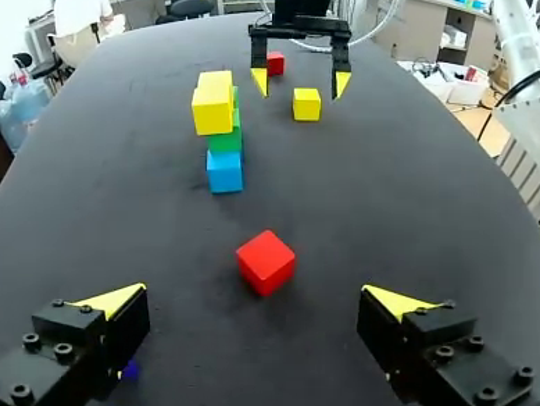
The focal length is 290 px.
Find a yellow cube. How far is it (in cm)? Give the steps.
Position in the image: (213, 110)
Endpoints: (211, 88), (213, 134)
Size in the image = √((213 - 211)² + (134 - 88)²) = 46 px
Physical size ≈ 3.9 cm
Depth = focal length · physical size / size in the image = 290 · 3.9 / 46 = 24.6 cm
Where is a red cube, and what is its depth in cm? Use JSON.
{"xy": [264, 259], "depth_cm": 19.4}
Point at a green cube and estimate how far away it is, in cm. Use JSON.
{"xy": [228, 142], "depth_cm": 26.4}
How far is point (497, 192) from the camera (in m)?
0.257
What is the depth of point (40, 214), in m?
0.263
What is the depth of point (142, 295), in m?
0.097
